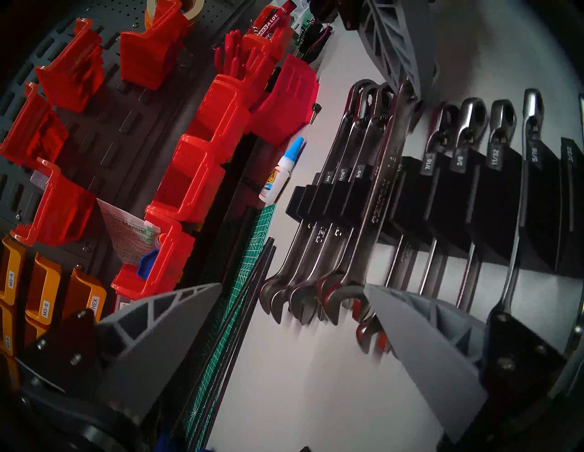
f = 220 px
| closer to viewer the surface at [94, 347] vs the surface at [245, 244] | surface at [94, 347] |
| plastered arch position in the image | no plastered arch visible |
